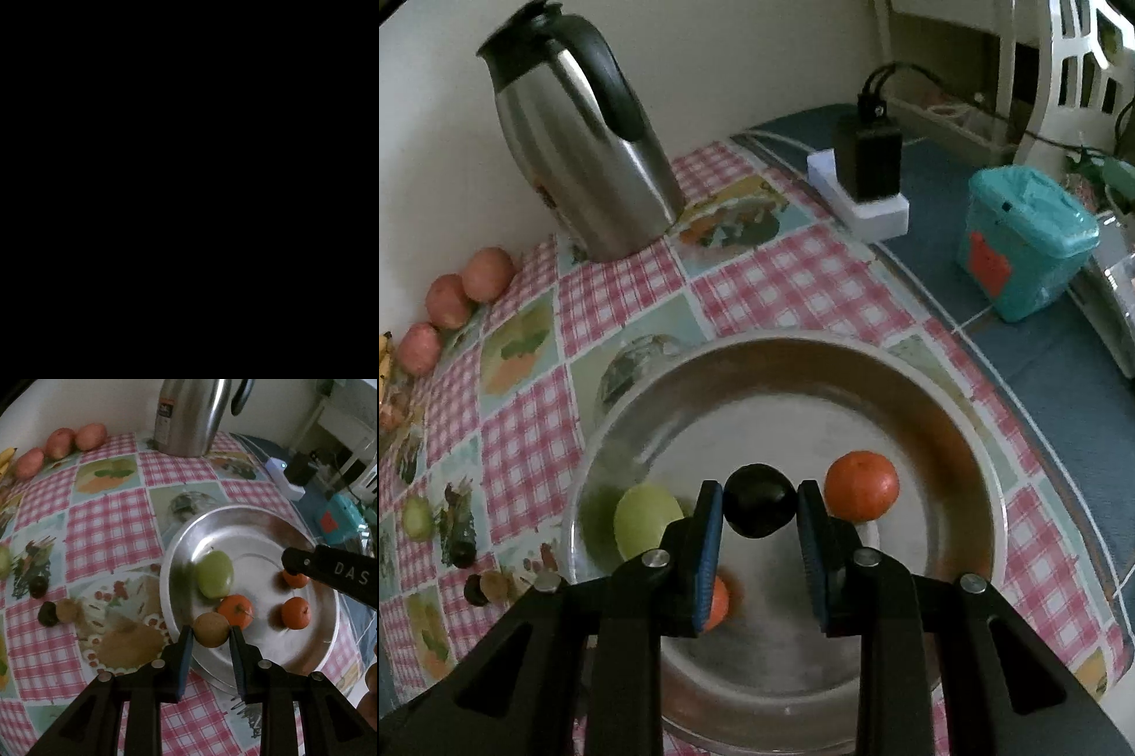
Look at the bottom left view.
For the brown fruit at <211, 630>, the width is 1.0 inches.
